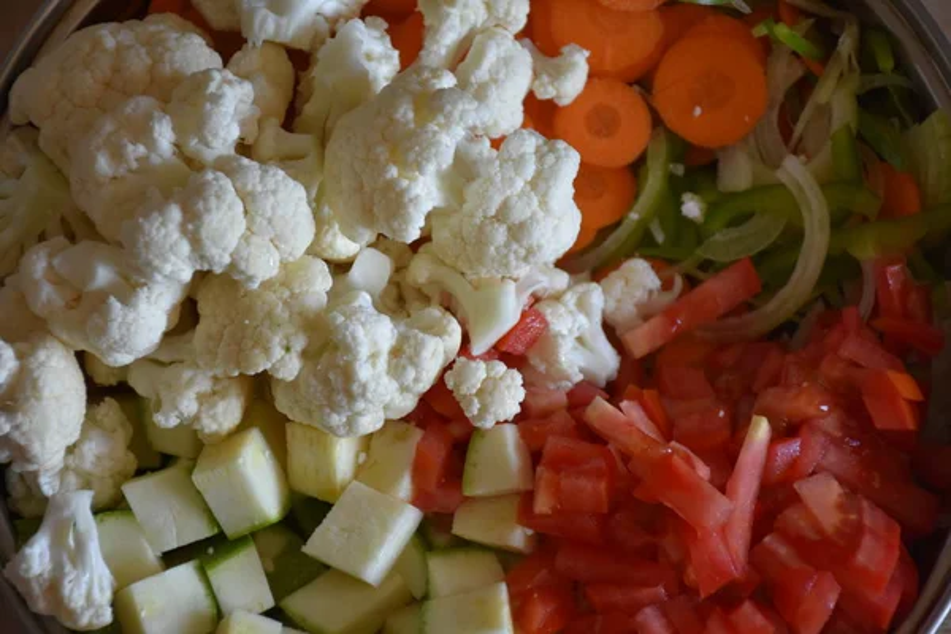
### Estimate the distance between the camera and the cauliflower at (105, 76). Use millimetres. A rough figure will do.
315

### Distance from camera to the diced tomato at (696, 308): does it exceed 700 millimetres?
No.

### Is distance camera to the cauliflower floret cluster at (485, 390) smaller than 510 millimetres?
Yes.

